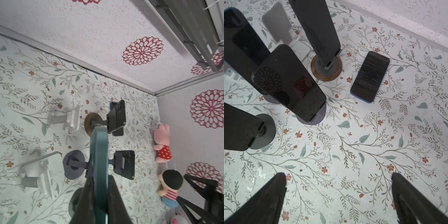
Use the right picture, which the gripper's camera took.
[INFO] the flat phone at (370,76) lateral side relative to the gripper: right
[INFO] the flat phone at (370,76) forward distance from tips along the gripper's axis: 11.8 in
